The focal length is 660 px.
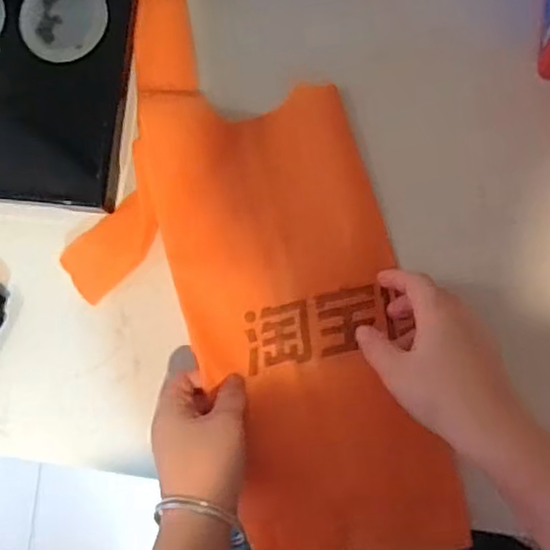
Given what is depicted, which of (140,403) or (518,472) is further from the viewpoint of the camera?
(140,403)

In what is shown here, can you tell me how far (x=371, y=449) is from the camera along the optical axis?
49.1cm

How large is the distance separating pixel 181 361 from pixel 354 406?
14.5 cm

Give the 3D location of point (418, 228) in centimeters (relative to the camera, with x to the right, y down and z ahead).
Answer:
(11.4, -3.7, 53.1)

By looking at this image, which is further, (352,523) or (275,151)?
(275,151)

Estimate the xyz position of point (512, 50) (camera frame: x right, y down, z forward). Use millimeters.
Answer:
(191, -181, 541)

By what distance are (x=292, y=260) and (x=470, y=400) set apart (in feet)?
0.58

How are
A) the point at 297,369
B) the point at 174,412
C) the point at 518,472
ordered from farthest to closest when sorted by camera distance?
the point at 297,369 > the point at 174,412 > the point at 518,472

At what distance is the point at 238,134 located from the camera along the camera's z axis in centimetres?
54.4

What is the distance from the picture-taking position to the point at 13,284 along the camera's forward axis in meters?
0.56

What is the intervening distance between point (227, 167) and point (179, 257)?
83 millimetres

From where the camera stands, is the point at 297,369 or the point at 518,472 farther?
the point at 297,369

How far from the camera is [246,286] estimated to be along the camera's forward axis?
51.5 cm

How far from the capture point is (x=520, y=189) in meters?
0.53

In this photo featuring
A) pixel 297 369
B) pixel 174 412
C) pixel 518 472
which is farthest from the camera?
pixel 297 369

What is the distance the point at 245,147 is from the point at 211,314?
5.58 inches

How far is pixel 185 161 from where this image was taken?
1.743 feet

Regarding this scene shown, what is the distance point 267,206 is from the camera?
0.53 metres

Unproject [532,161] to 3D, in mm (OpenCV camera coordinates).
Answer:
(203, -90, 530)

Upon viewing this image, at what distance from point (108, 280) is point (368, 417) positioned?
0.24 m

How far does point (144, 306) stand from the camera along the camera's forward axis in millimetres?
541

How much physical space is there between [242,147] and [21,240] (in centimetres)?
21.3

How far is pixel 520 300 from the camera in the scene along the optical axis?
0.52m
